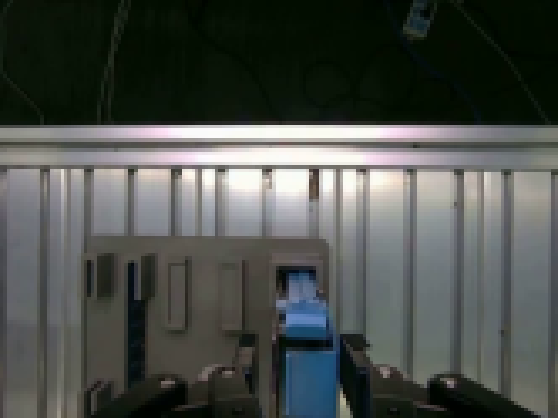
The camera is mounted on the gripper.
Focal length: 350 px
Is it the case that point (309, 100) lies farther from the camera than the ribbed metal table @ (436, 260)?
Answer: yes
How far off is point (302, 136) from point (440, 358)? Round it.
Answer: roughly 22 centimetres
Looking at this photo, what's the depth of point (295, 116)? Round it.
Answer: Close to 109 centimetres.
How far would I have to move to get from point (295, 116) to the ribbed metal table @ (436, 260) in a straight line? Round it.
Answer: Somewhere around 88 centimetres.
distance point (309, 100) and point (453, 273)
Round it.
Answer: That's roughly 90 centimetres.
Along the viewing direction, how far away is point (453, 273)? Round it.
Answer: Roughly 29 centimetres.
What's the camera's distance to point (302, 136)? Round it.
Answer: Roughly 29 centimetres from the viewpoint.
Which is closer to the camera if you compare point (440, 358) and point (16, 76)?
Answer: Pretty sure it's point (440, 358).
